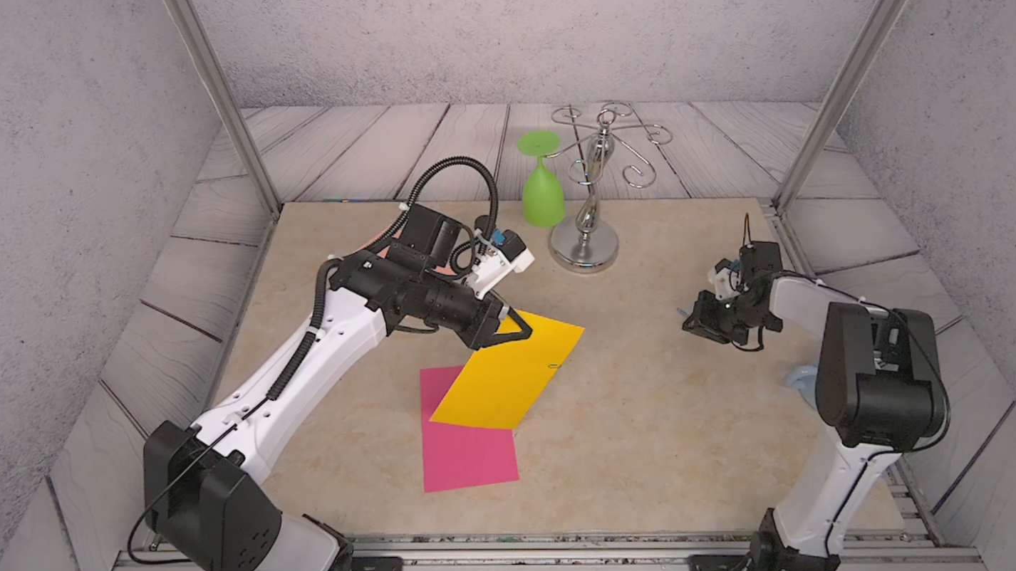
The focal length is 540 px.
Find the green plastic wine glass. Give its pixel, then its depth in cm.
(543, 206), 101.6 cm
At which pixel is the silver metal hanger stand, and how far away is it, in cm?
(614, 124), 92.5 cm
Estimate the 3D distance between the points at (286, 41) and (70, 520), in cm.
79.2
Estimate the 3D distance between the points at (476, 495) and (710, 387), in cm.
44.5
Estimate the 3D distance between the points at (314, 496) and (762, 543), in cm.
63.5
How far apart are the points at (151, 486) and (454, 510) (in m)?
0.489
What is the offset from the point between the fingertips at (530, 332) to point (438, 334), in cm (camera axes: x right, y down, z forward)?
-11.7, -0.7, -5.1
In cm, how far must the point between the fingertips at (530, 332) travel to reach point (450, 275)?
14.2
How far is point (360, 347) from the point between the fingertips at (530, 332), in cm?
26.8
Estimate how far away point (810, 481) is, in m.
0.605
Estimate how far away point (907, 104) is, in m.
0.896
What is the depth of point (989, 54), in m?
0.744
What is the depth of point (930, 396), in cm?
51.6
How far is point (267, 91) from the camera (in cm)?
105.5
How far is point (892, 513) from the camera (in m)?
0.812
